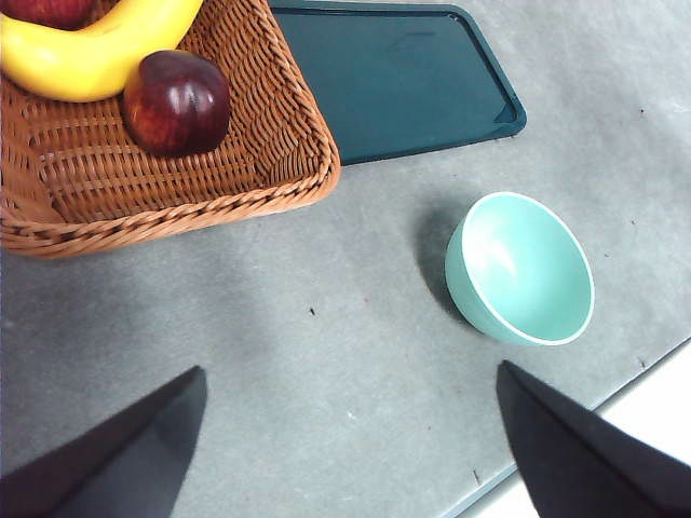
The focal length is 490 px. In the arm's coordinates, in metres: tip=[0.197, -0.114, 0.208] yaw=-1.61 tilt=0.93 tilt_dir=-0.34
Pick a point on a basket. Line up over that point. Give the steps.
Basket: pixel (293, 162)
Where the gripper would land: (233, 466)
Offset right in the picture ≈ 0.010 m
Offset up in the picture ≈ 0.182 m
Picture right, in the arm's axes = (cos(yaw), sin(yaw)) = (cos(-1.61), sin(-1.61)) = (-0.039, -0.999)
Picture up, in the arm's axes = (-sin(yaw), cos(yaw)) = (0.999, -0.039)
Move = offset right × picture right + offset up × picture up = 0.010 × (-0.039, -0.999) + 0.182 × (0.999, -0.039) = (0.181, -0.017) m
Goal = tip + move = (0.197, -0.114) + (0.181, -0.017) = (0.378, -0.131) m
Length of the move = √(0.181² + (-0.017)²) = 0.182 m
Already lined up (within 0.02 m)? 0.182 ≥ 0.02, so no
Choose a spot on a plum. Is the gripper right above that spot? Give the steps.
Plum: pixel (175, 103)
Where the gripper would land: (233, 466)
Offset right in the picture ≈ -0.066 m
Offset up in the picture ≈ 0.178 m
Picture right, in the arm's axes = (cos(yaw), sin(yaw)) = (cos(-1.61), sin(-1.61)) = (-0.039, -0.999)
Picture up, in the arm's axes = (-sin(yaw), cos(yaw)) = (0.999, -0.039)
Move = offset right × picture right + offset up × picture up = -0.066 × (-0.039, -0.999) + 0.178 × (0.999, -0.039) = (0.180, 0.059) m
Goal = tip + move = (0.197, -0.114) + (0.180, 0.059) = (0.377, -0.055) m
Length of the move = √(0.180² + 0.059²) = 0.189 m
Lined up (within 0.02 m)? 0.189 ≥ 0.02, so no
